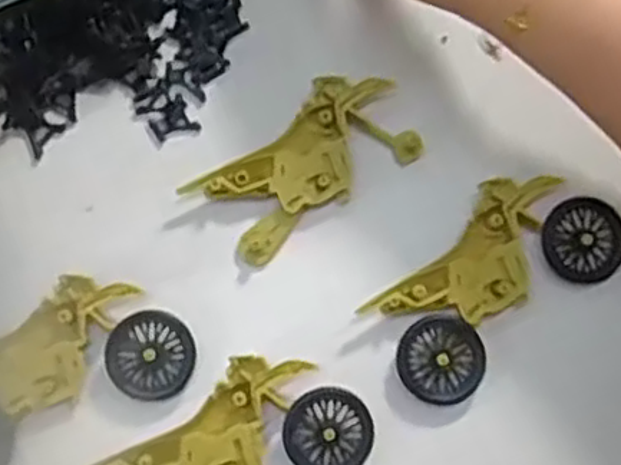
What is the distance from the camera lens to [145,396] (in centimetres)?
37.4

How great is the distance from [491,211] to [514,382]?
7.6 centimetres

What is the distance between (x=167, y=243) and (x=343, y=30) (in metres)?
0.131

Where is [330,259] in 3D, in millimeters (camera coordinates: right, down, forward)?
(9, 12, 396)

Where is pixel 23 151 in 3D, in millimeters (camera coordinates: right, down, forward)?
(-132, -37, 401)

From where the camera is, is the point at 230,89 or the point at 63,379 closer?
the point at 63,379

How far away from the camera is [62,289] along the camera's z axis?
0.370m

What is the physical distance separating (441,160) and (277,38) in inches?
3.80

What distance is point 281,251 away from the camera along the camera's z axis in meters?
0.397

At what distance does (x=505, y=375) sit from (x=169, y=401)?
14.7 centimetres

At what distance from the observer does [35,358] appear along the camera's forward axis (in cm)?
37.2

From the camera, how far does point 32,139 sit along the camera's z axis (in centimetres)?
40.2

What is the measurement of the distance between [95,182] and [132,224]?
1.05 inches

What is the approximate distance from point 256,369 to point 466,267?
103 mm

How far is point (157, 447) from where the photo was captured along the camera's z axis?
0.364 metres

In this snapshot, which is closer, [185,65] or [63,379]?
[63,379]

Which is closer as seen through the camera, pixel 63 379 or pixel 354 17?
pixel 63 379

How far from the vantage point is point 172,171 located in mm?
404

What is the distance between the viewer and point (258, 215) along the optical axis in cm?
40.3

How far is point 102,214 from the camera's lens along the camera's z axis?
1.303 ft

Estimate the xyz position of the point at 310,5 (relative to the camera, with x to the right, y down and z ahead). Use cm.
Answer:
(0.0, -10.9, 42.2)
